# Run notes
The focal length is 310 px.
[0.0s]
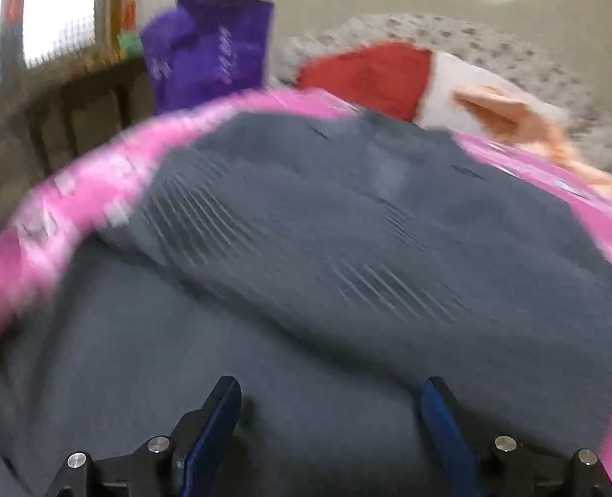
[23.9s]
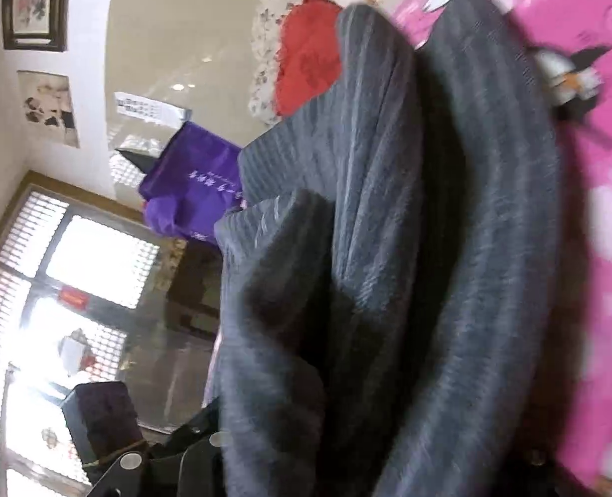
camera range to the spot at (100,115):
155.2 centimeters
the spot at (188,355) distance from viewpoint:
233.0 centimeters
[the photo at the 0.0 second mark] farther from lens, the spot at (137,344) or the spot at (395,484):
the spot at (137,344)
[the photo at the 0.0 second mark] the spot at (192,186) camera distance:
28.3 centimeters
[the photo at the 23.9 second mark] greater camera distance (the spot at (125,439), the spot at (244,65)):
the spot at (244,65)
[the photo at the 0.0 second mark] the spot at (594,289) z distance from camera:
15.9 centimeters
